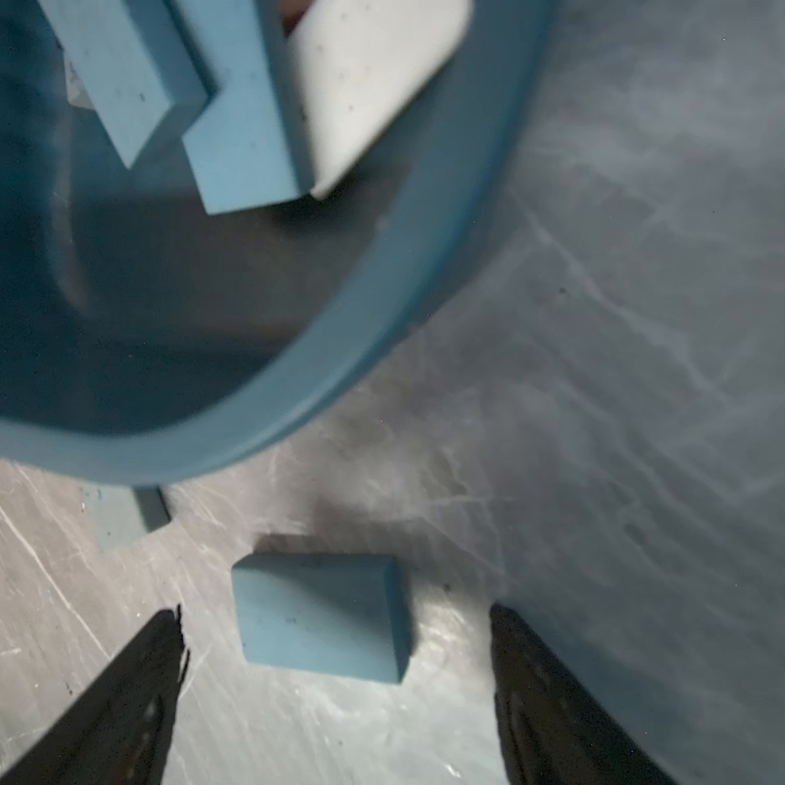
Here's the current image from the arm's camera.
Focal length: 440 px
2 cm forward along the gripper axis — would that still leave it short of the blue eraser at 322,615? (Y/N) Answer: N.
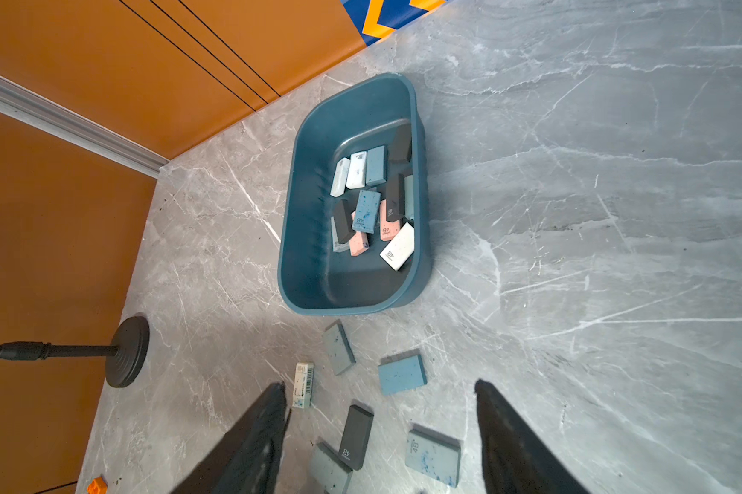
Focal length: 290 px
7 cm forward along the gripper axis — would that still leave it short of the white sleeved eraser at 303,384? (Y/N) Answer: Y.
